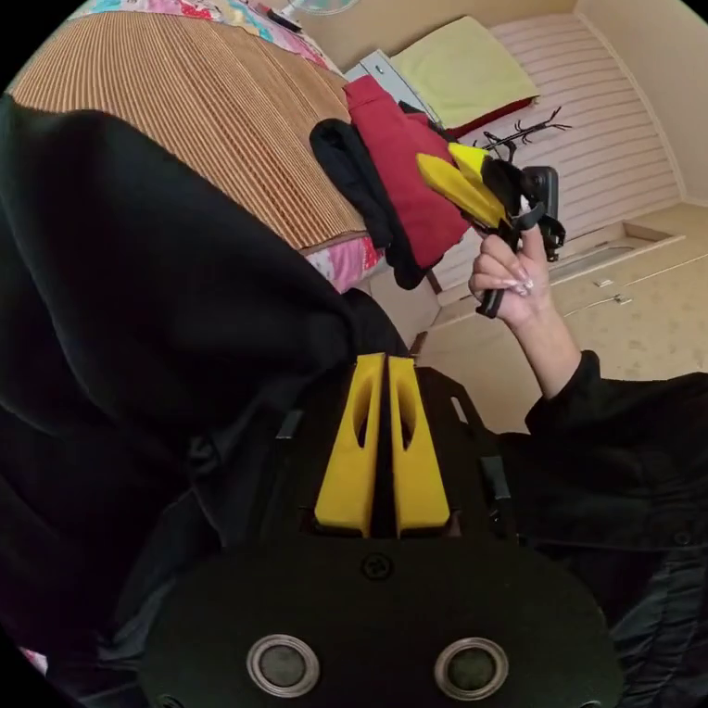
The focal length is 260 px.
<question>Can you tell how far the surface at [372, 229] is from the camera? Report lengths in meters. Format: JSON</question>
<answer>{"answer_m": 0.45}</answer>
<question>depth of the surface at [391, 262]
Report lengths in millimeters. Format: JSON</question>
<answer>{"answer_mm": 532}</answer>
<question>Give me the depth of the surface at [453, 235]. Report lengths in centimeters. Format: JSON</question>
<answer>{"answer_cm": 52}</answer>
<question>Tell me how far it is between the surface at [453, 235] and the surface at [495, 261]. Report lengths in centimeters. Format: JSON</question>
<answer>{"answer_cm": 34}</answer>
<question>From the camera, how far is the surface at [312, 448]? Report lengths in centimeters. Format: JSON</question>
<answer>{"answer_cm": 8}</answer>
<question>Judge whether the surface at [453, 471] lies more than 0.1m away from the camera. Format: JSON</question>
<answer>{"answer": false}</answer>
